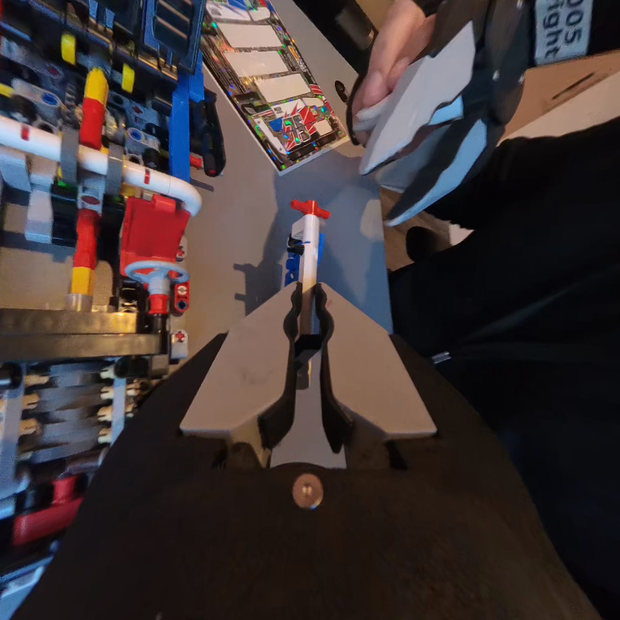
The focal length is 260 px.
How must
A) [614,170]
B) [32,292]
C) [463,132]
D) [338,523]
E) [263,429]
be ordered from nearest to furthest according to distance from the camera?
1. [338,523]
2. [263,429]
3. [32,292]
4. [463,132]
5. [614,170]

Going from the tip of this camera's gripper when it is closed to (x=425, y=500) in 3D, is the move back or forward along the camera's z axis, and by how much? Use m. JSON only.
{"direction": "back", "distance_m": 0.104}

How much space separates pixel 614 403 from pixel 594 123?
3.13 metres

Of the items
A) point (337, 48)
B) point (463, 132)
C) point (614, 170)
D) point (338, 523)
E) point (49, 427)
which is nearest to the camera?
point (338, 523)

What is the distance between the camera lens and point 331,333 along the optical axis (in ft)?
0.32

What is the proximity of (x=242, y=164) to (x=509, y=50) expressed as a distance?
0.632ft

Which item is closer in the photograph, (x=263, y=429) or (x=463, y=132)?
(x=263, y=429)

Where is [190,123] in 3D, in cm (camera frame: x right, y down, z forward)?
(-6.6, -10.2, 14.3)

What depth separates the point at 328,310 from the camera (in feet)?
0.36

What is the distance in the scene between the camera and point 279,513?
0.154 ft

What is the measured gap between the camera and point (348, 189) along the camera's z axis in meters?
0.31

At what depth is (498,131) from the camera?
0.615ft

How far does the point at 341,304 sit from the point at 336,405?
0.169 ft

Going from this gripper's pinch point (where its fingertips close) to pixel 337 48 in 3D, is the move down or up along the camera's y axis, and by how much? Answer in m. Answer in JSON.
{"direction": "up", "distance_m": 0.394}

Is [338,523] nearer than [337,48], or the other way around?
[338,523]

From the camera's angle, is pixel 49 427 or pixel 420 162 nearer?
pixel 49 427

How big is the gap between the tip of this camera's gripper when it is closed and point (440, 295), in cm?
20.6

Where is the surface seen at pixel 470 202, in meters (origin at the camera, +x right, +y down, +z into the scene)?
(0.225, -0.151, 0.366)

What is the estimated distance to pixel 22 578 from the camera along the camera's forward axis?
8.5 centimetres

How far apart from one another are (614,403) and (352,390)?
227mm

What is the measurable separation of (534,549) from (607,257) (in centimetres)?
26.5

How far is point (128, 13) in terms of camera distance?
11.1 centimetres

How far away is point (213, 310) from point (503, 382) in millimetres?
243

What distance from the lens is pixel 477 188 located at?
35.4cm

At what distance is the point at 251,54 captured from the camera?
25.2 cm

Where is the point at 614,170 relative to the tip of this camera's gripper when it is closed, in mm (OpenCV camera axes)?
(263, -105, 72)

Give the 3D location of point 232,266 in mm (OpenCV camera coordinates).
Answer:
(-56, -31, 188)
